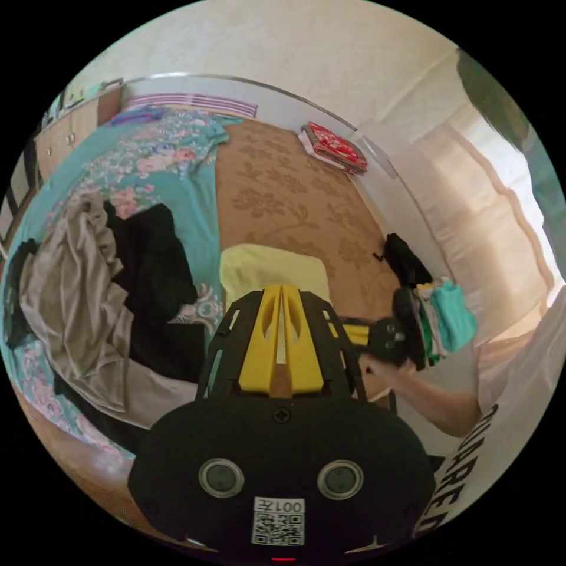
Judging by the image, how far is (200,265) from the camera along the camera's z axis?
1.199ft

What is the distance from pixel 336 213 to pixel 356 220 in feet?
0.442

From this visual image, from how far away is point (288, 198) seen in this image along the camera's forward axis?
2.010ft

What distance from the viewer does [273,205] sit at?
22.01 inches

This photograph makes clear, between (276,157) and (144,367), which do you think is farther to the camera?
(276,157)

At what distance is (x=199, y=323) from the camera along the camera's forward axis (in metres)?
0.316

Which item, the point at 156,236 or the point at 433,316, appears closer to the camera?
the point at 156,236

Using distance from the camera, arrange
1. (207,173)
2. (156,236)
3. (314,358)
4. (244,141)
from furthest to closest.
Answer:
(244,141), (207,173), (156,236), (314,358)

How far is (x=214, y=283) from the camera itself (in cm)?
36.4

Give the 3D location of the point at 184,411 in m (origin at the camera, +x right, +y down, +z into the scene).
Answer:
(-0.037, 0.045, 0.044)

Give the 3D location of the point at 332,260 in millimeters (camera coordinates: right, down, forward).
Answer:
(165, -97, 570)

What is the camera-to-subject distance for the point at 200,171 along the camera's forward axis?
1.531ft

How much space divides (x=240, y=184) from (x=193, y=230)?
285mm

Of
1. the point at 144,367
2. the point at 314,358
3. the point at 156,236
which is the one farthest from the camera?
the point at 156,236

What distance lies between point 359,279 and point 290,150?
91.7 cm

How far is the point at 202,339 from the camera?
11.80 inches

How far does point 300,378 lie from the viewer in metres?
0.064

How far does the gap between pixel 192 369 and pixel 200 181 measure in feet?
1.828

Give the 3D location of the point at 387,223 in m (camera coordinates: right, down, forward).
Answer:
(0.678, -0.431, 0.943)

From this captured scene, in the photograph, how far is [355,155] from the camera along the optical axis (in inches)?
36.55

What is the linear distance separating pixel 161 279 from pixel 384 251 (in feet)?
3.023

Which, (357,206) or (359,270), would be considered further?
(357,206)

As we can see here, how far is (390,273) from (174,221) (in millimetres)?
885
